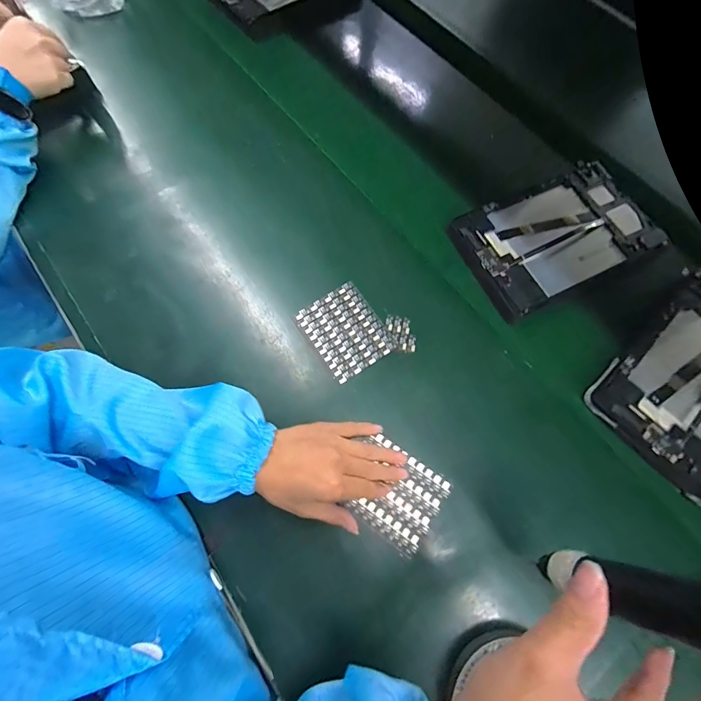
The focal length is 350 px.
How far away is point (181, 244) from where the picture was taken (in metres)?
0.44

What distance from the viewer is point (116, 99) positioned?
0.54 m

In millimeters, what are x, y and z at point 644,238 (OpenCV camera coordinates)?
(367, -140, 440)

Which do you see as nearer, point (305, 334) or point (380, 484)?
point (380, 484)

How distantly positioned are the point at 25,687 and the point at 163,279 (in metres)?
0.37

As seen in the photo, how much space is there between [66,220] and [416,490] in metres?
0.54

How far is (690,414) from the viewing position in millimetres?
368

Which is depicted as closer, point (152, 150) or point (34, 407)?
point (34, 407)

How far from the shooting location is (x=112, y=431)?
0.950 ft

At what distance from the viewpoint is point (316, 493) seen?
0.997ft

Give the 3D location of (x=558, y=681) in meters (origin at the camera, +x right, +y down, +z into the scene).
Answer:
(0.101, 0.161, 0.172)

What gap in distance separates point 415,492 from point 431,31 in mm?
839

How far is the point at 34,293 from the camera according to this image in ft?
2.04

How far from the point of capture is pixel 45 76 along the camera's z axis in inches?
16.87

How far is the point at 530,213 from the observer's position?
0.45m

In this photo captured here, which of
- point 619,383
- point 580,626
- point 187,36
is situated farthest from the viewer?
point 187,36

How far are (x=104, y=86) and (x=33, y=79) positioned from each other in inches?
5.30

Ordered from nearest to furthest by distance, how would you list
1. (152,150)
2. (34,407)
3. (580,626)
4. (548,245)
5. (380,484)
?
(580,626)
(34,407)
(380,484)
(548,245)
(152,150)

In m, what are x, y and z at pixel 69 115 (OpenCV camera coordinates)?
(-0.409, -0.342, 0.513)

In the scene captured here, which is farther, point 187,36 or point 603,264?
point 187,36

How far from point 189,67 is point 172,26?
99 mm

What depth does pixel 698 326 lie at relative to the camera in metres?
0.40

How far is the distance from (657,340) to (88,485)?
0.56 m
